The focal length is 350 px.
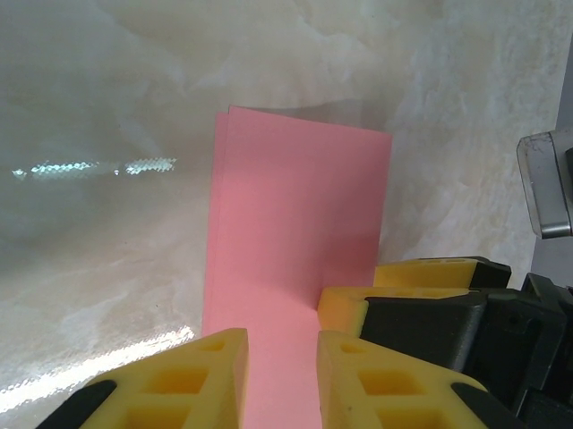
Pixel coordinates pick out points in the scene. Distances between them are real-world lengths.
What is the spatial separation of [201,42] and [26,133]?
6.3 centimetres

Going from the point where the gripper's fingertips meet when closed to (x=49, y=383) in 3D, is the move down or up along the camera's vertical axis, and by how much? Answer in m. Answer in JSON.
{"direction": "down", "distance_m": 0.020}

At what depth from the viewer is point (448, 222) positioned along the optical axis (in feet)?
0.896

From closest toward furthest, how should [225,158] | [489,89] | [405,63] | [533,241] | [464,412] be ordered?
[464,412] → [225,158] → [405,63] → [489,89] → [533,241]

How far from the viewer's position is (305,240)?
15.1 centimetres

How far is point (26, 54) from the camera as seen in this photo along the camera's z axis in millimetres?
94

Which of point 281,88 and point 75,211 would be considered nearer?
point 75,211

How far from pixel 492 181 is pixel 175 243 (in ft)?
0.975

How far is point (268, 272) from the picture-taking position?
148 mm

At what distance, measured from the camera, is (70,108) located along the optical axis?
103 millimetres

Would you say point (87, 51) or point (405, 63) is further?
point (405, 63)

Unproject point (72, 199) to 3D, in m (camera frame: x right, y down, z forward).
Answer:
(-0.064, -0.005, 0.108)

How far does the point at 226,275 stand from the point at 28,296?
0.219 feet

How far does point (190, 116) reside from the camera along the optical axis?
0.126 metres

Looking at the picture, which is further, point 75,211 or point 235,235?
point 235,235

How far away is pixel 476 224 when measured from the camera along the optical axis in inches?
12.22

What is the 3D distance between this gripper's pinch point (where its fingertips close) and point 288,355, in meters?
0.070

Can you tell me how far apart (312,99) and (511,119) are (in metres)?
0.252

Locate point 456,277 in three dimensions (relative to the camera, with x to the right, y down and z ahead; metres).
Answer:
(0.088, 0.030, 0.176)

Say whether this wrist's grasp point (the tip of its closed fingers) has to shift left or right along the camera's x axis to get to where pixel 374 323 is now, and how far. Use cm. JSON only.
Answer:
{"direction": "right", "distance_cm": 3.0}

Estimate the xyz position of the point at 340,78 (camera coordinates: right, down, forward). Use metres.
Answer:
(0.029, -0.067, 0.170)

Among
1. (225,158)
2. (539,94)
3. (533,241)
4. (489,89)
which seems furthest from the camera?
(533,241)

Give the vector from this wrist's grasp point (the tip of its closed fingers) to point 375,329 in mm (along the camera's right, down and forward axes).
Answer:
(30, 2, 20)

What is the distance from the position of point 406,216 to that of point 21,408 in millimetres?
213

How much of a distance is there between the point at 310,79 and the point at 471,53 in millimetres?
159

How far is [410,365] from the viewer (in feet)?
0.229

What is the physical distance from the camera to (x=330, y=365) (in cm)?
7.3
